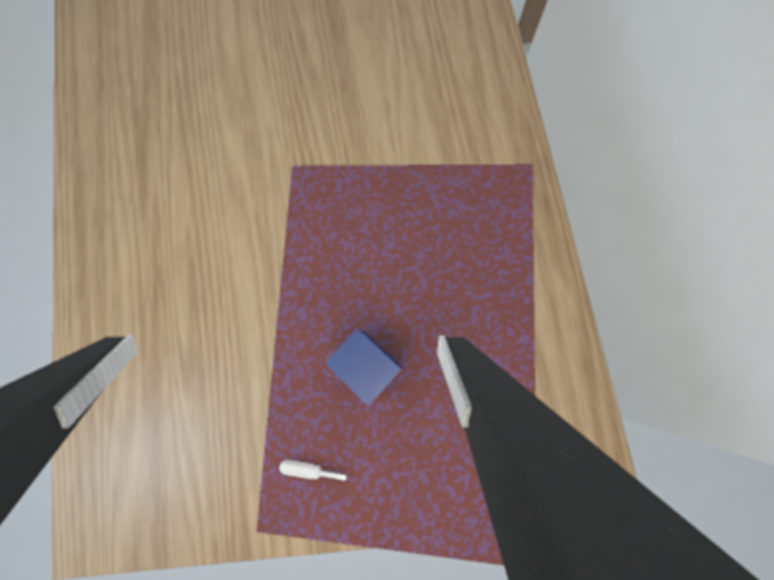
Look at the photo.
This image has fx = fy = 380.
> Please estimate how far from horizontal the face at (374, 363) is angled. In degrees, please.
0 degrees.
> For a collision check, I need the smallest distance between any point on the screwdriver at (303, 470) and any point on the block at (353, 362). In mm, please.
91 mm.
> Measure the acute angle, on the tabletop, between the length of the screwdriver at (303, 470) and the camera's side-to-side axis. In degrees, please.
6 degrees.
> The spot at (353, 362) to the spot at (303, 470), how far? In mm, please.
154 mm.
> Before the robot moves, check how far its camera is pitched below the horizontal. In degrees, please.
80 degrees.
